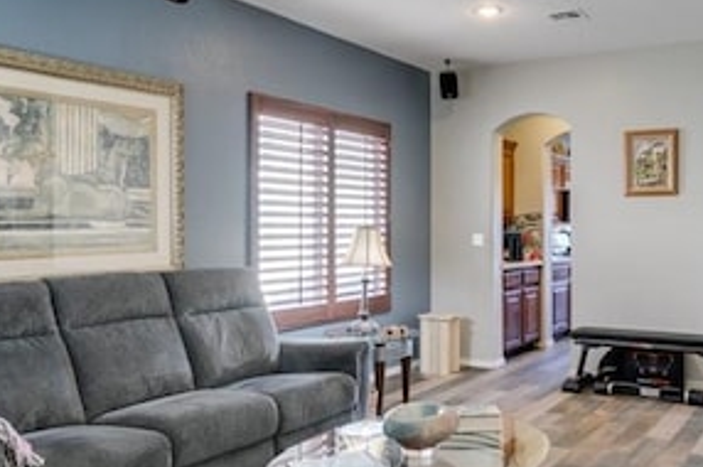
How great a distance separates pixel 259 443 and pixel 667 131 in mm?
3895

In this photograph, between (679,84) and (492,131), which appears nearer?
(679,84)

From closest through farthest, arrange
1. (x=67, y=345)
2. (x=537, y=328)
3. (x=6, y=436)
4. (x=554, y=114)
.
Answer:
(x=6, y=436) → (x=67, y=345) → (x=554, y=114) → (x=537, y=328)

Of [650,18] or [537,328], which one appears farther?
[537,328]

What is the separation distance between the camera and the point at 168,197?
14.0 feet

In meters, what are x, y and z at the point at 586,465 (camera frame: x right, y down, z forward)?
(1.31, 1.29, 3.64)

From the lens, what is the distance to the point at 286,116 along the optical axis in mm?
4982

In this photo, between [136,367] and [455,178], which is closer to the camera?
[136,367]

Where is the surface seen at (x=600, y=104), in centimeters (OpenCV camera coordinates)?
(214, -111, 554)

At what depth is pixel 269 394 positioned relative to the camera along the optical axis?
11.7 ft

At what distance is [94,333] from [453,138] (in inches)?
149

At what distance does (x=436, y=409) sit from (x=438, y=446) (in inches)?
5.7

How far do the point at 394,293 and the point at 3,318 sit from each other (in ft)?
10.7

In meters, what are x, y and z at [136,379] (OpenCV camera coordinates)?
(-0.99, 0.71, 3.58)

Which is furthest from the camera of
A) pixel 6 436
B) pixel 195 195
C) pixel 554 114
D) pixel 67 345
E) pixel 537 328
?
pixel 537 328

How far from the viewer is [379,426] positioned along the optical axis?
3.03 meters

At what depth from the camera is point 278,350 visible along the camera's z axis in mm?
4239

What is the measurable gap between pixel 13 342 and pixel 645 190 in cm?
442

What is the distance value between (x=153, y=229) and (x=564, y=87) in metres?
3.57

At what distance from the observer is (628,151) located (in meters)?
5.39

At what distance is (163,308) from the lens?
393cm

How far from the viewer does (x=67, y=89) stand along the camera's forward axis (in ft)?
12.5

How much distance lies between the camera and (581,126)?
5656mm
